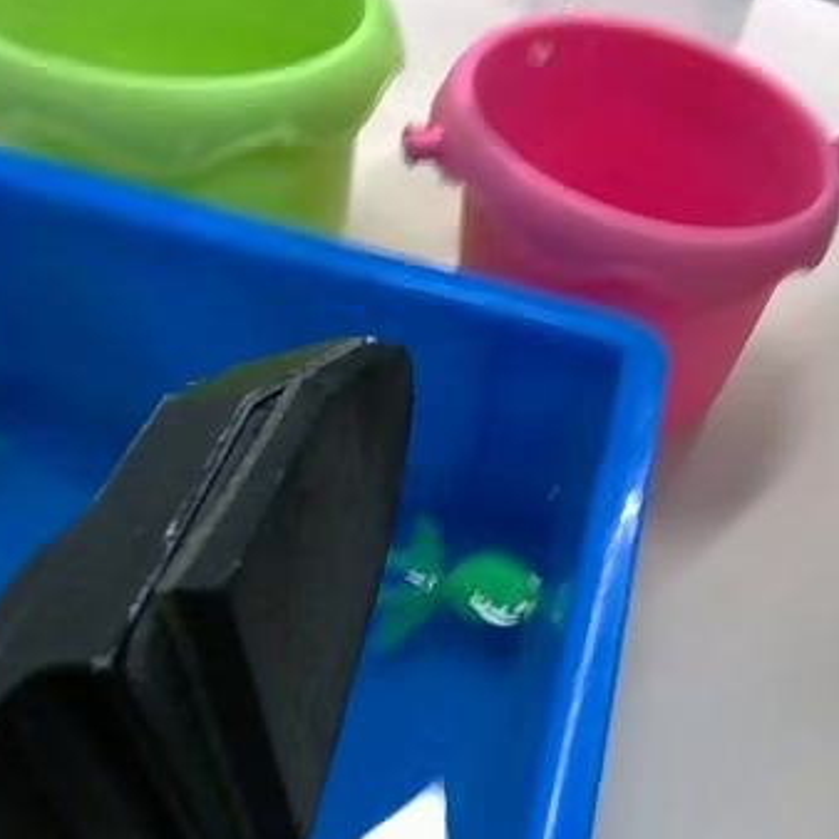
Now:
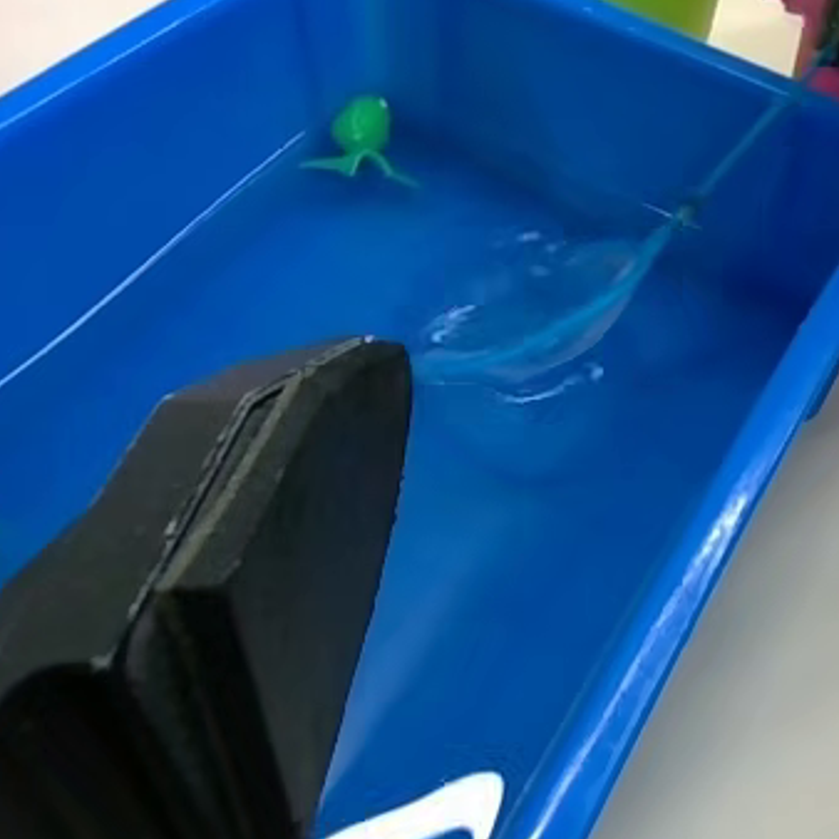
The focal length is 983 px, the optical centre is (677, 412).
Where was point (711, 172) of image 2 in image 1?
hidden
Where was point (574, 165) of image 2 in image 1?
hidden
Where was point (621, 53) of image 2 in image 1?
[250, 265]
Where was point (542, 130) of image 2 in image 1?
[159, 362]
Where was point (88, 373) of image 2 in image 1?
out of view
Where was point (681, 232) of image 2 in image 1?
hidden
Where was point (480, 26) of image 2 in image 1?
[43, 247]
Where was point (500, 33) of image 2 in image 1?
[74, 254]
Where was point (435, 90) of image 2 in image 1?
out of view
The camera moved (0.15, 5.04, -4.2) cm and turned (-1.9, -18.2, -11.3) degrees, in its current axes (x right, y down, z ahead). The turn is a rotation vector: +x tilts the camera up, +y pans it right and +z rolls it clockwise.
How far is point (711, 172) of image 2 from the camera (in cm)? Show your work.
In image 1: hidden, so can't triangulate
Depth ~ 28.5 cm
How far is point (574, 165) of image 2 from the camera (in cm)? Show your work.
In image 1: hidden, so can't triangulate
Depth ~ 30.4 cm
